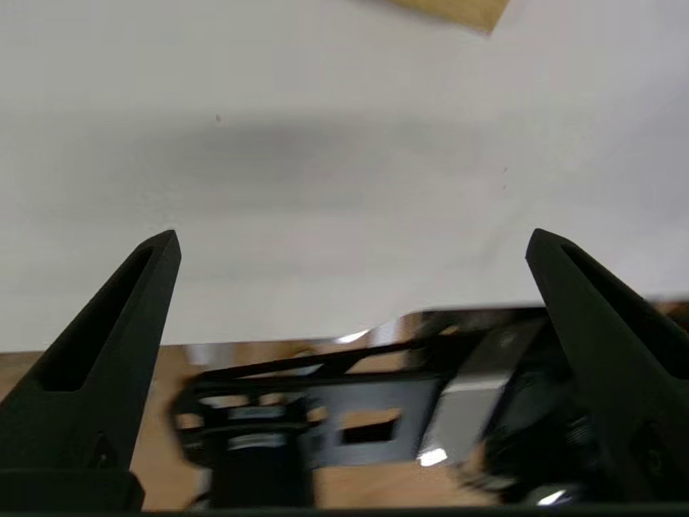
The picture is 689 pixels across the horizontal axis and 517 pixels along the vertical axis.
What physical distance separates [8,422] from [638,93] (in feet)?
0.933

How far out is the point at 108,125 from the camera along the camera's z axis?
0.219 metres

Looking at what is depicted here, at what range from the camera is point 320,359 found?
0.381 m

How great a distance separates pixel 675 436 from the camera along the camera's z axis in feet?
0.241

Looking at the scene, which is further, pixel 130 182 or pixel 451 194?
pixel 451 194

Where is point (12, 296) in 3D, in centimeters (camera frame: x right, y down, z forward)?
(-20.6, 2.4, 27.7)

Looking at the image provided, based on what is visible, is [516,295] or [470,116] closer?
[470,116]

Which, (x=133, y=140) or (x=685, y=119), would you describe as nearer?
(x=133, y=140)

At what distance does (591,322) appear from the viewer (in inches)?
3.85

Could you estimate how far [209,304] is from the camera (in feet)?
0.983

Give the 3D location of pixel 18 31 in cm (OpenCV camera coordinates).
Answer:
(-13.8, -9.6, 18.9)

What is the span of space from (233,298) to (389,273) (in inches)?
4.02

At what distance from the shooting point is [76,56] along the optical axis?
19.8 centimetres

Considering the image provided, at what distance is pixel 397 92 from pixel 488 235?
0.111 meters

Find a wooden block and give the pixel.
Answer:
(456, 11)

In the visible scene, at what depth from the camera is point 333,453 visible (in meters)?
0.460

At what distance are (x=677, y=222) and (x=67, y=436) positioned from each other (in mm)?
345

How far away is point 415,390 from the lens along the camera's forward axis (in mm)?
404
